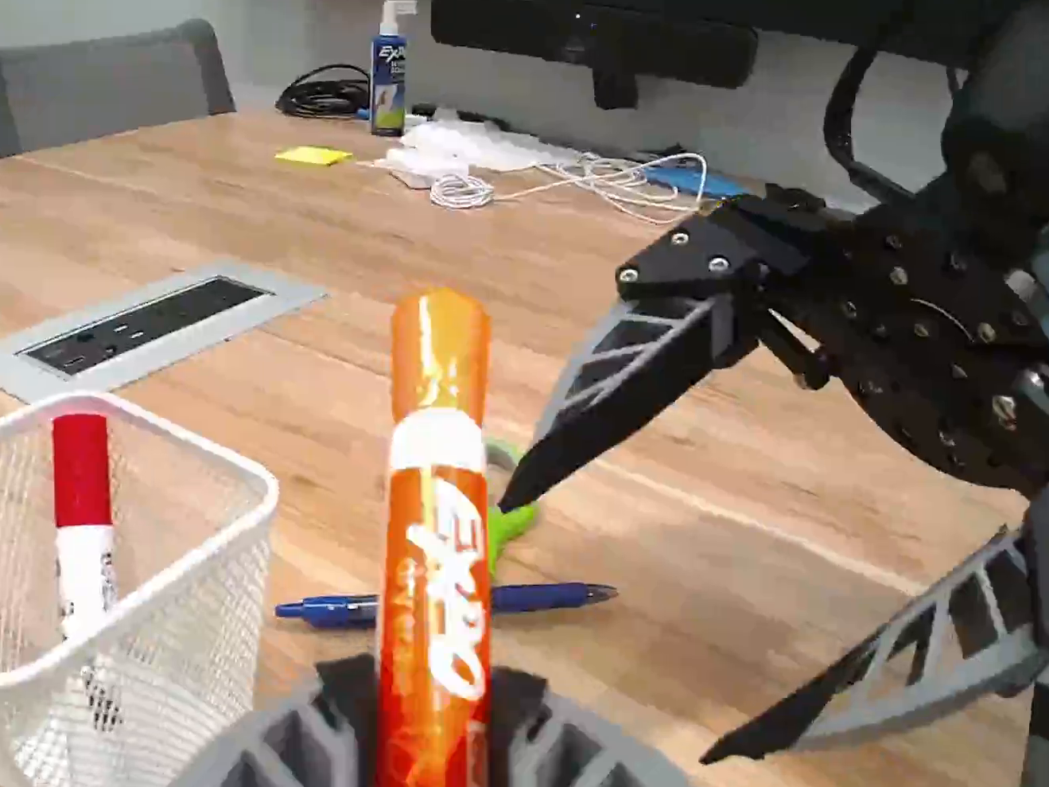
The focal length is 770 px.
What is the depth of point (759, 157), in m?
1.05
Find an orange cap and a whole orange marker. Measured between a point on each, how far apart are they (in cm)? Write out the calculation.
Orange cap: pixel (440, 336), depth ≈ 13.9 cm
Whole orange marker: pixel (425, 555), depth ≈ 11.7 cm
Gap in the image plane ≈ 3.7 cm
Depth gap = 13.9 - 11.7 = 2.2 cm
Distance = √(gap in the image plane² + depth gap²) = √(3.7² + 2.2²) = 4.3 cm
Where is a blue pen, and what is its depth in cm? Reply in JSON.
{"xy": [560, 594], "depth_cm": 32.0}
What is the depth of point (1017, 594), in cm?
13.9
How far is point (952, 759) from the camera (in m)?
0.28
